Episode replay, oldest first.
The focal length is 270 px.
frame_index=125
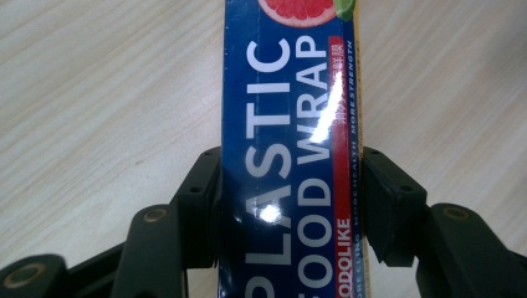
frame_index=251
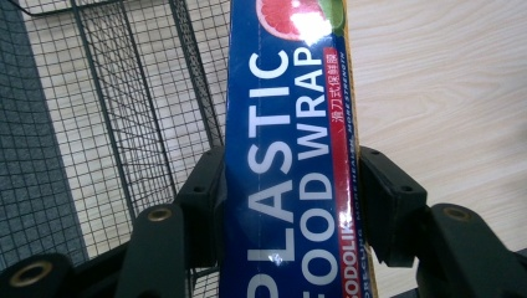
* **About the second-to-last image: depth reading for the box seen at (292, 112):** 8.8 cm
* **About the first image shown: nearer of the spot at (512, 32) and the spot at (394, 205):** the spot at (394, 205)
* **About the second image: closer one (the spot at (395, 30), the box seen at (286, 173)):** the box seen at (286, 173)
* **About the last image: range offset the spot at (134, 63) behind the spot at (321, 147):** 25.6 cm
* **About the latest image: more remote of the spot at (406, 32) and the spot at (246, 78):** the spot at (406, 32)
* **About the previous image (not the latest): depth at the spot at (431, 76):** 16.6 cm
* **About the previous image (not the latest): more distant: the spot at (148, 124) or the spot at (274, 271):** the spot at (148, 124)
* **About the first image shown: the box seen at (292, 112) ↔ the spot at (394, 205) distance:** 4.1 cm
